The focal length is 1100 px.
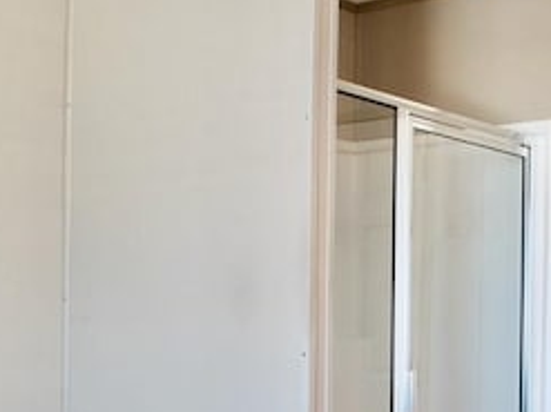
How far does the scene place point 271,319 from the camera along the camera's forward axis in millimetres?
2802

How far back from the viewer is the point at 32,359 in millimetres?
3243

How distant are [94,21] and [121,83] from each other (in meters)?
0.23

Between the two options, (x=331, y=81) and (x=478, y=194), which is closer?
(x=331, y=81)

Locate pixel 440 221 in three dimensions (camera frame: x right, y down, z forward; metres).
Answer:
(0.52, 0.05, 3.48)

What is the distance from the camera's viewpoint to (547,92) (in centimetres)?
371

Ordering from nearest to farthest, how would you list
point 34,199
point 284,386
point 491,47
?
point 284,386 → point 34,199 → point 491,47

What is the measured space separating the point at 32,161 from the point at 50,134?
10 centimetres

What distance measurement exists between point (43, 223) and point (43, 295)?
0.67 feet

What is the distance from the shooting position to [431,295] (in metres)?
3.45

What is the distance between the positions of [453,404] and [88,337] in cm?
117

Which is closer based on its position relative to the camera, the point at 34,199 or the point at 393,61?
the point at 34,199

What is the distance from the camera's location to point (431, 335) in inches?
135

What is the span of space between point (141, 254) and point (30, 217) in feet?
1.20

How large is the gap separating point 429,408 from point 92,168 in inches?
49.2

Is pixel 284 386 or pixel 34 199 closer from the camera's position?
pixel 284 386

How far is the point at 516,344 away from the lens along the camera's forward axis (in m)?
3.68

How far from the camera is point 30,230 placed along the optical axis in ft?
10.7

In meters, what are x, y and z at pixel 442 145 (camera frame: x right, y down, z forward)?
(0.53, -0.19, 3.47)

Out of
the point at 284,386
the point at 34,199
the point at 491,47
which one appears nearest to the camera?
the point at 284,386

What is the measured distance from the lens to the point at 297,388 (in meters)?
2.72

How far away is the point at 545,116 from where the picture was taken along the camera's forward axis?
3.70 m

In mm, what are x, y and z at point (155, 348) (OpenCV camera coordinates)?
(-325, 392, 3079)
